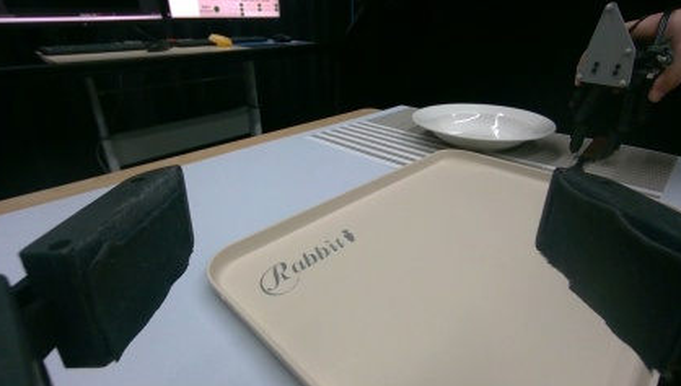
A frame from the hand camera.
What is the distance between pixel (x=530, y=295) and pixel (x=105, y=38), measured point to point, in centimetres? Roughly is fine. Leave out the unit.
176
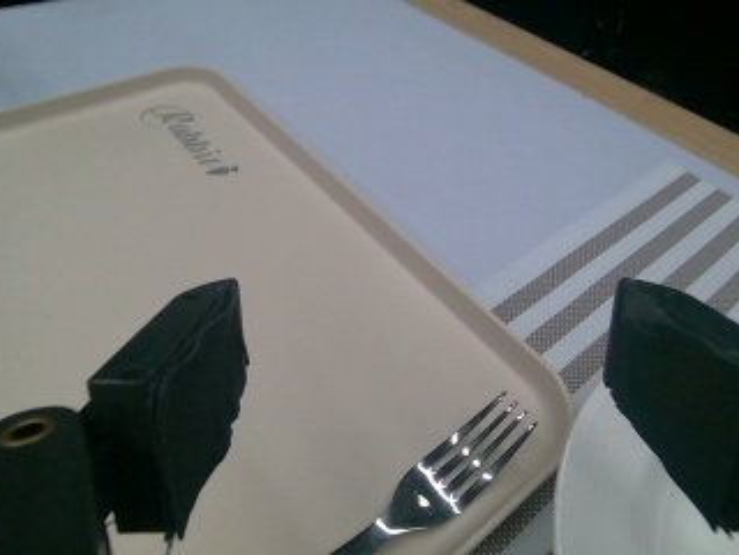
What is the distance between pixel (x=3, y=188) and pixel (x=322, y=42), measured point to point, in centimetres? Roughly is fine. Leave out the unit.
28
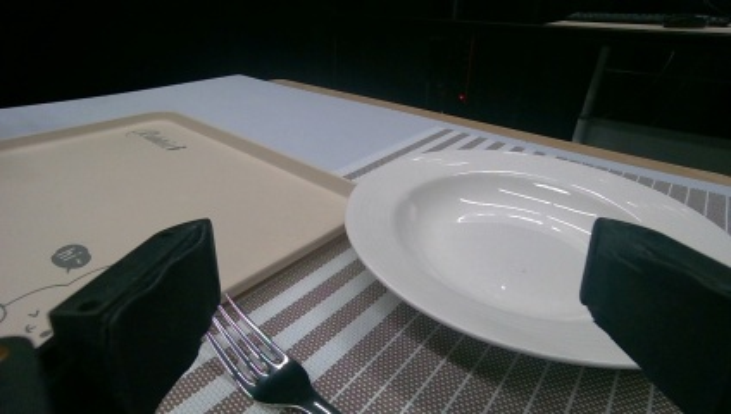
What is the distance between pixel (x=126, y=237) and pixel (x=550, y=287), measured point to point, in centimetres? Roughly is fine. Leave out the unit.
27
